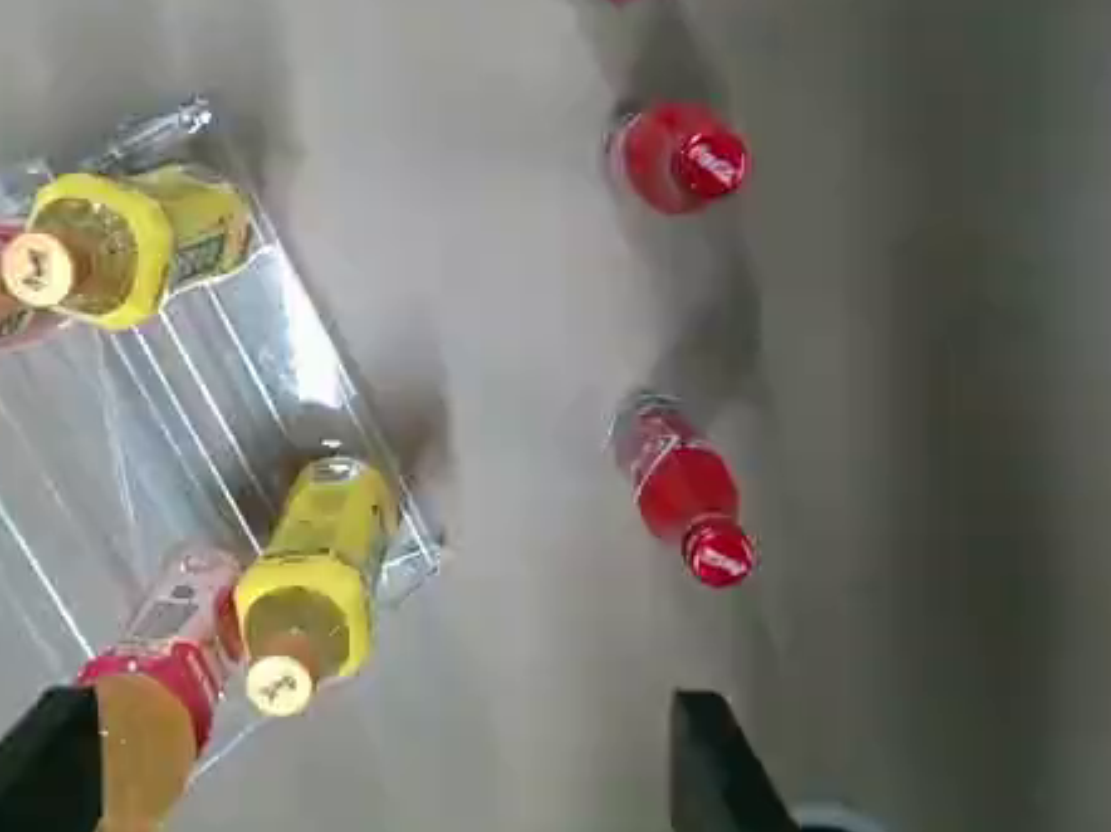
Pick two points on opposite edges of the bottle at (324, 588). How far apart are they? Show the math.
Real span ~ 6.0 cm
Edges: (245, 573), (371, 598)
Span in the image = sqrt((371 - 245)**2 + (598 - 573)**2) = 128 px
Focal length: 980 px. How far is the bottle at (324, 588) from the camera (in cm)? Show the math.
Depth = focal length * real span / span in the image = 980 * 6.0 / 128 = 45.9 cm
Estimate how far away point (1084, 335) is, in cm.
57.0
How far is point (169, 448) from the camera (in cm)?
61.8
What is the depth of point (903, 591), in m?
0.617
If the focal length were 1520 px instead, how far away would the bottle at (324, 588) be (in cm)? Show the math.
Depth = focal length * real span / span in the image = 1520 * 6.0 / 128 = 71.2 cm
